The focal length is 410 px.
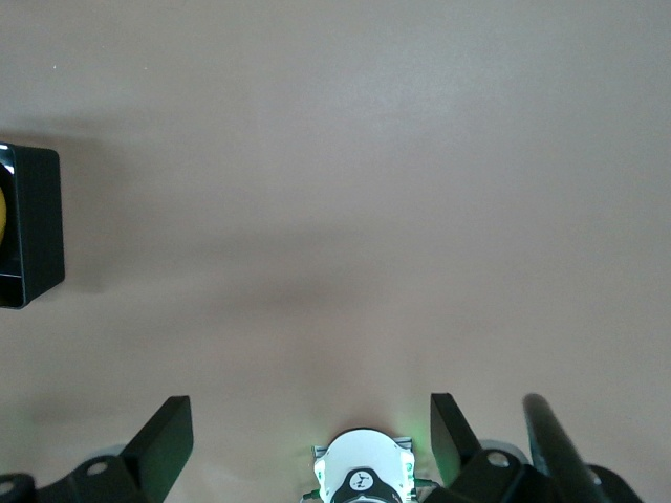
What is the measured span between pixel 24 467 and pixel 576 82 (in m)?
1.209

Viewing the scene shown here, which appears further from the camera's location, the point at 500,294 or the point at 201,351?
the point at 201,351

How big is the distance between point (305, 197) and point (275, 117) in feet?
0.427

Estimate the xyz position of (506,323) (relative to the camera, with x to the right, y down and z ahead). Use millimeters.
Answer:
(289, 120, 691)

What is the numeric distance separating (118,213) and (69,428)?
0.448 m

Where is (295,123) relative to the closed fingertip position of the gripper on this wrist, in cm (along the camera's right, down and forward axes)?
(-5.5, -26.0, 45.9)

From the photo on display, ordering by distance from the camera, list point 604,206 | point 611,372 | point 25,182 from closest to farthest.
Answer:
point 25,182, point 604,206, point 611,372

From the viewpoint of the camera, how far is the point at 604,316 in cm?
68.2

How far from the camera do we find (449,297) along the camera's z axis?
684 mm

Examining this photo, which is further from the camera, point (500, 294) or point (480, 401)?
point (480, 401)

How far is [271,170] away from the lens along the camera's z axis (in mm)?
642

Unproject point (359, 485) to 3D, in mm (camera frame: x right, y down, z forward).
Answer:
(33, 369, 639)

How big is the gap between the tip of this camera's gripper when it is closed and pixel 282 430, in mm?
664

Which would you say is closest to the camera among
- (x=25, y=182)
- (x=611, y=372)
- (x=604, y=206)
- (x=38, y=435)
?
(x=25, y=182)

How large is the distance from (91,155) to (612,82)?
80.9cm

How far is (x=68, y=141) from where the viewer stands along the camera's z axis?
0.642 m

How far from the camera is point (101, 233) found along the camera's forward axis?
0.678 meters

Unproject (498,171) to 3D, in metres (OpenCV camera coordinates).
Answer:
(0.250, -0.128, 0.630)

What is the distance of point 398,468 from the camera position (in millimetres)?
707

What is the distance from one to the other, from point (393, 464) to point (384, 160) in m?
0.520

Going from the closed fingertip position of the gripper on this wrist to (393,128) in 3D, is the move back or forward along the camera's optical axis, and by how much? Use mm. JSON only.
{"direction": "forward", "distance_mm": 456}

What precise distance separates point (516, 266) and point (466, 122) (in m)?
0.249

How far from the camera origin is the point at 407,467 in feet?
2.423

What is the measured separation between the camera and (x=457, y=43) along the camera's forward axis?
58.7 centimetres

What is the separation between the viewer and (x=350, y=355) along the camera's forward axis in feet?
2.353

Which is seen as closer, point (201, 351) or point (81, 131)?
point (81, 131)

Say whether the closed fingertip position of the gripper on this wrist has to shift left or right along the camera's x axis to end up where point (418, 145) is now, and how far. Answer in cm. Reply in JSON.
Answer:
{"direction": "right", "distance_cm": 13.5}
